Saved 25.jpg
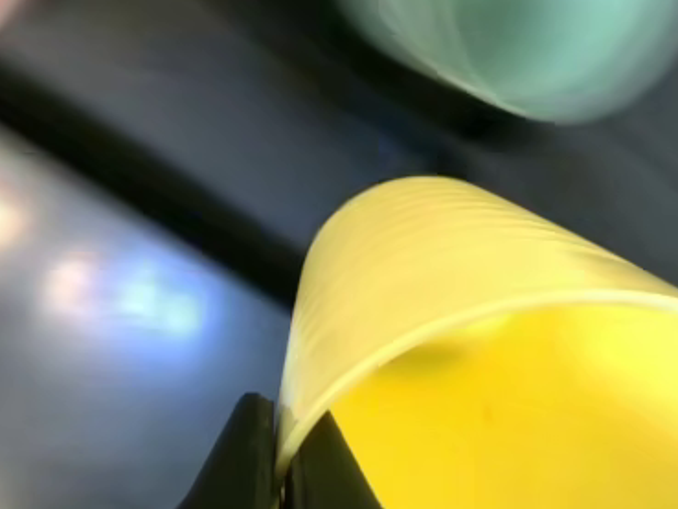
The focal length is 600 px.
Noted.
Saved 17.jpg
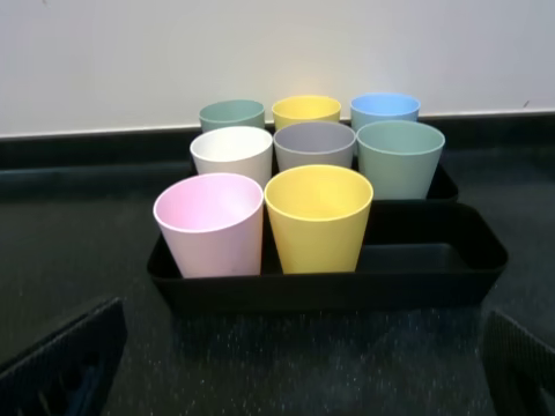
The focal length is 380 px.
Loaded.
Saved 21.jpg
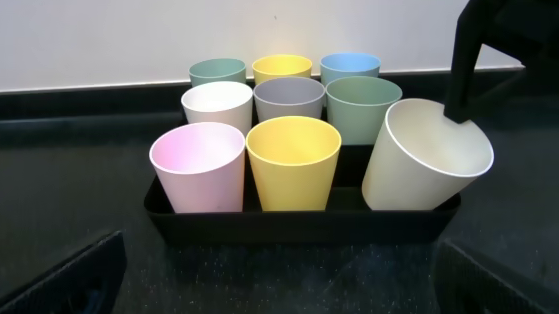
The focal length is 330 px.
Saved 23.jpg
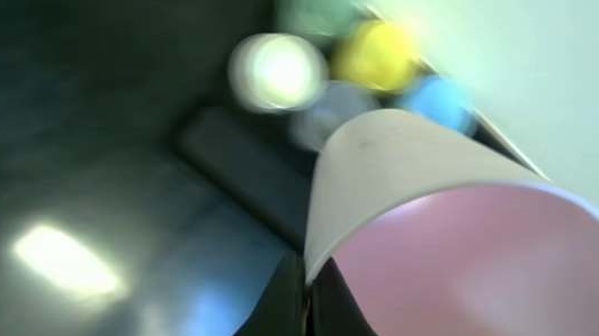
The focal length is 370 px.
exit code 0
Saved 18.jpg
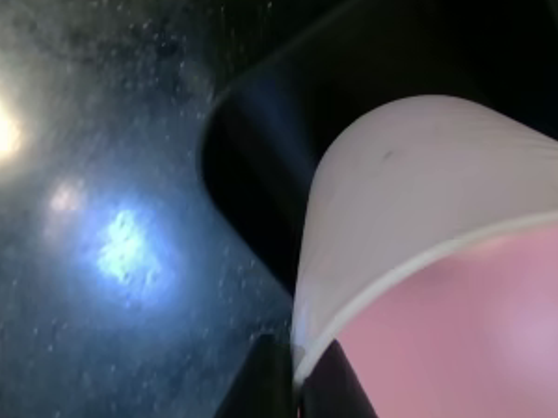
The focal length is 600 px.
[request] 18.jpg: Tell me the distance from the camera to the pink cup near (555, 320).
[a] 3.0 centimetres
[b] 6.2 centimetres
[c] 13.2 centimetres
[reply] [c]
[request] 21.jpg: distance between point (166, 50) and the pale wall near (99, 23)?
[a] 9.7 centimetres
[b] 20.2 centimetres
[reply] [a]
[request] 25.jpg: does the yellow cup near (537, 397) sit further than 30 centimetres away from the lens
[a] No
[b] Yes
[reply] [a]
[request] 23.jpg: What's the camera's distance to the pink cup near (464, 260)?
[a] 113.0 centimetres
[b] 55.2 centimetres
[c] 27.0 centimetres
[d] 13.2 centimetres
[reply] [d]
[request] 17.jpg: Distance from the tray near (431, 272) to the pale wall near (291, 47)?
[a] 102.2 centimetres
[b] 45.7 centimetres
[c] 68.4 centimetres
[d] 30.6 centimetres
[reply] [d]
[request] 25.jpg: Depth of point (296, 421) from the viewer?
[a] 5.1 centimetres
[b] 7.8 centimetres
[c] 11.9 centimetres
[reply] [b]
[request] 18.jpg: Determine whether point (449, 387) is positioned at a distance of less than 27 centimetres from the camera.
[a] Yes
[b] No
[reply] [a]
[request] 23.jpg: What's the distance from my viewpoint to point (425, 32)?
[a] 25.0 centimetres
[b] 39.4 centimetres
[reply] [b]
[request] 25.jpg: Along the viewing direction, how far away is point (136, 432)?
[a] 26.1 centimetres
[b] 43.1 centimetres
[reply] [a]
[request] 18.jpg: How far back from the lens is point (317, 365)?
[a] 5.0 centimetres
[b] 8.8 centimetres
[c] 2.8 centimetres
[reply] [b]
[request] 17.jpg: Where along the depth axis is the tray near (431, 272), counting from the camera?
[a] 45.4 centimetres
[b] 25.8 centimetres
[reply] [b]
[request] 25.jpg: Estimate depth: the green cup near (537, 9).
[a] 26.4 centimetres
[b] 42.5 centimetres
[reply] [a]
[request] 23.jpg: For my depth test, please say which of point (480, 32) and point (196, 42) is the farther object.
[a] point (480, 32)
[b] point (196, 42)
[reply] [b]
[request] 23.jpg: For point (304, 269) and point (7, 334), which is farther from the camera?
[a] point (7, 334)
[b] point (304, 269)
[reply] [a]
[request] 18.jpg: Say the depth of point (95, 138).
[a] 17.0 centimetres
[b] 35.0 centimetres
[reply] [a]
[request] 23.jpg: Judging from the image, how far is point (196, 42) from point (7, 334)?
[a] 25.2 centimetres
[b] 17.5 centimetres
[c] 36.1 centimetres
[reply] [c]
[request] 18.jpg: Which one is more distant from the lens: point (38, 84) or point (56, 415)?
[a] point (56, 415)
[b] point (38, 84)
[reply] [a]
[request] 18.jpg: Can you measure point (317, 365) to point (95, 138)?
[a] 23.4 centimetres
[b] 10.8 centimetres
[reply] [b]
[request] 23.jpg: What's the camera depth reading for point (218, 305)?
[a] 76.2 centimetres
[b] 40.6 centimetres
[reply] [b]
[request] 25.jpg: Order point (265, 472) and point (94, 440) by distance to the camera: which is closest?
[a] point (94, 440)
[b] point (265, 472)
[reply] [b]
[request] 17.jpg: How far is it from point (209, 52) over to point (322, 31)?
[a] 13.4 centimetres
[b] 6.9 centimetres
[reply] [a]
